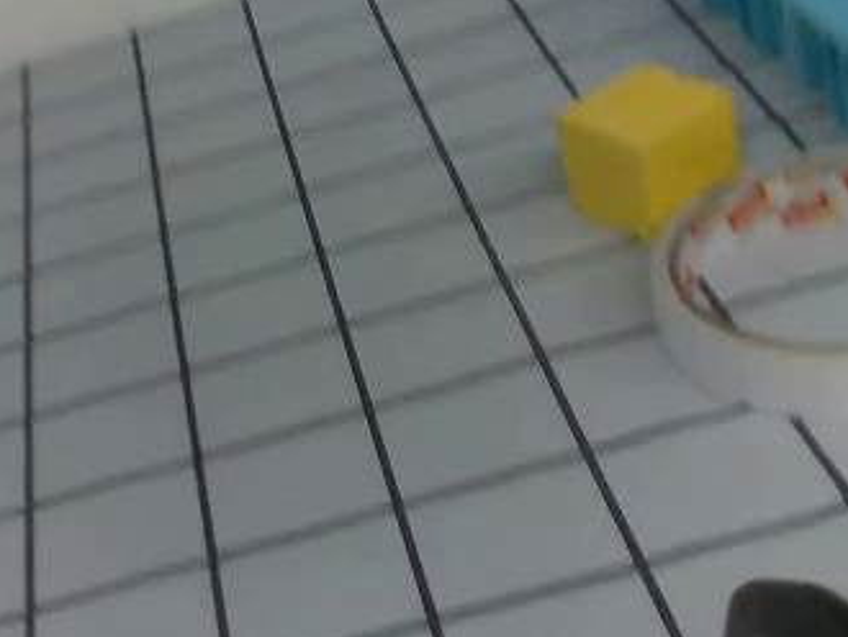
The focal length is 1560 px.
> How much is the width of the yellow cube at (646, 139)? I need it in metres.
0.055 metres.
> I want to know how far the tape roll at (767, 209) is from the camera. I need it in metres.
0.450 metres.
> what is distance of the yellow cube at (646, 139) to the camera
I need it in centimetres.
44.3 centimetres.
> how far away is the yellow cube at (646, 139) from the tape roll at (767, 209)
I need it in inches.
1.6 inches.
